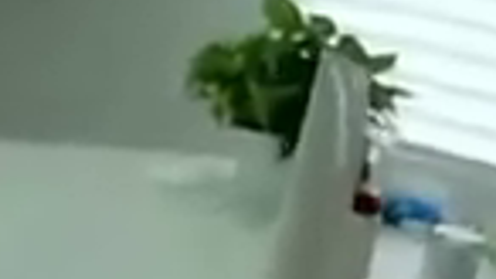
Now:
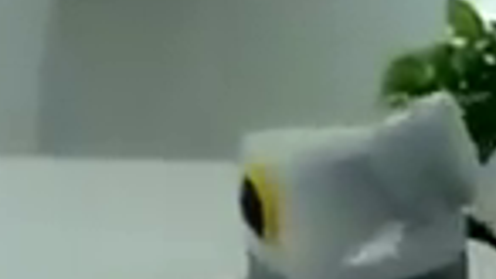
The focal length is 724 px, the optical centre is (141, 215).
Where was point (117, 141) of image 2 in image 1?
out of view
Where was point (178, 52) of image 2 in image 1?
[0, 28]
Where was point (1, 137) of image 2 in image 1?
out of view
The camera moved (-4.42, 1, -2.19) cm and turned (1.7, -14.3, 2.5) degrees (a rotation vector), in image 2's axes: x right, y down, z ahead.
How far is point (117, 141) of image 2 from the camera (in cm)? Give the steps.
Match in image 1: out of view, so can't triangulate
Depth ≈ 382.4 cm
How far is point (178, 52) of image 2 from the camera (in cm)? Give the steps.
Match in image 1: (0, 28)
Lens distortion: too large to triangulate
Depth ≈ 352.2 cm
